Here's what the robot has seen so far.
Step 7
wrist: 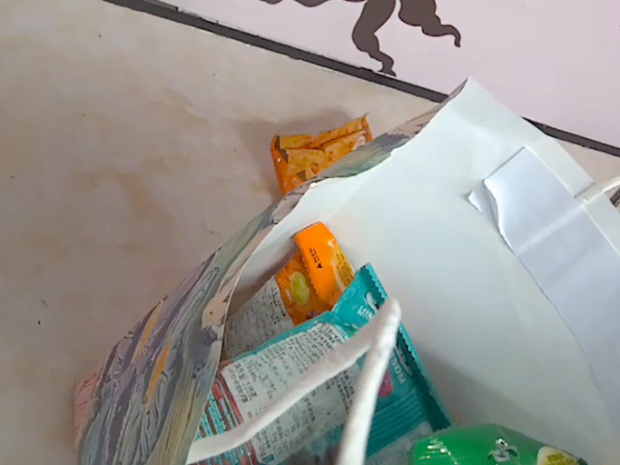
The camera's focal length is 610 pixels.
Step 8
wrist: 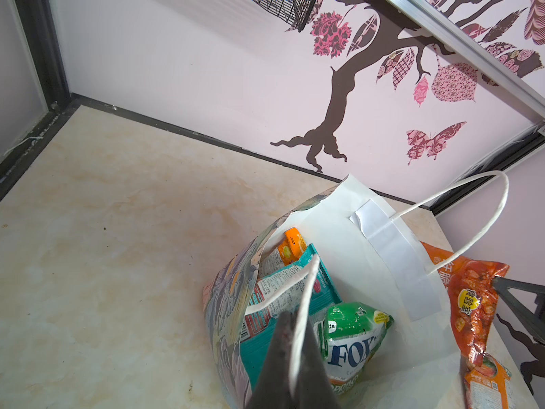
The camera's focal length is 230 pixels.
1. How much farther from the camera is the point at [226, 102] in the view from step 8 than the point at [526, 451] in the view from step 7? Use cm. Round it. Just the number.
30
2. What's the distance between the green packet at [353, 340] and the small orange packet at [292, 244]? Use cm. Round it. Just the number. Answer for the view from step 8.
14
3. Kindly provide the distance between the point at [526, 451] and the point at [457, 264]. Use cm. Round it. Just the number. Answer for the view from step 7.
9
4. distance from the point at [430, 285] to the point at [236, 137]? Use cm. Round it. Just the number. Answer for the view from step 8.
53
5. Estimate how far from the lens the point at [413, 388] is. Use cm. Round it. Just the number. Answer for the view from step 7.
31
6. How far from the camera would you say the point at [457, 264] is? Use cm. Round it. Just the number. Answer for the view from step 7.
30
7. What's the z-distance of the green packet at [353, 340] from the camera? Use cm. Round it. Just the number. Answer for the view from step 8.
21
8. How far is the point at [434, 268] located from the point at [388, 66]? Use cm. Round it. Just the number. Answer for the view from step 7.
45
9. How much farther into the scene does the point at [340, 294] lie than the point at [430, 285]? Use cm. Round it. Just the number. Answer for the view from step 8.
10
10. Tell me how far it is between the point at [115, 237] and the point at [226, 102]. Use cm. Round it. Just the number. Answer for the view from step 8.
35
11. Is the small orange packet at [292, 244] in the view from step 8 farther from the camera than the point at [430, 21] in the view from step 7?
No.
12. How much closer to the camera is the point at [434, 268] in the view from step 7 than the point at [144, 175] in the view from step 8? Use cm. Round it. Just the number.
15
